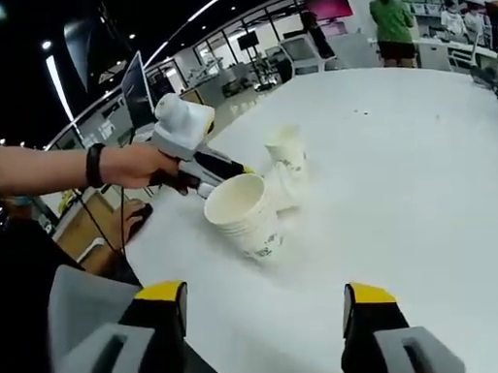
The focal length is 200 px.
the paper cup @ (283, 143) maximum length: 8.1cm
